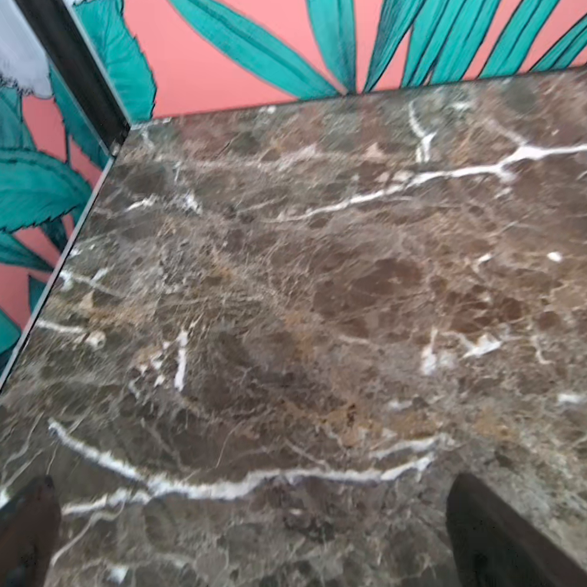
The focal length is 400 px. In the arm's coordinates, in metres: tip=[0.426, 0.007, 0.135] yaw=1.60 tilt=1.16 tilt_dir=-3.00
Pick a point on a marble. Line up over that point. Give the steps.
Marble: pixel (506, 279)
Going straight down, the gripper lands at: (308, 554)
Offset right in the image ≈ 0.131 m
Offset up in the image ≈ 0.121 m
Image right, in the arm's axes = (cos(yaw), sin(yaw)) = (cos(1.60), sin(1.60)) = (-0.029, 1.000)
Image up, in the arm's axes = (-sin(yaw), cos(yaw)) = (-1.000, -0.029)
Move = offset right × image right + offset up × image up = 0.131 × (-0.029, 1.000) + 0.121 × (-1.000, -0.029) = (-0.125, 0.127) m
Target = tip + move = (0.426, 0.007) + (-0.125, 0.127) = (0.301, 0.134) m
Length of the move = √((-0.125)² + 0.127²) = 0.178 m
Lined up already (within 0.02 m)? 0.178 ≥ 0.02, so no
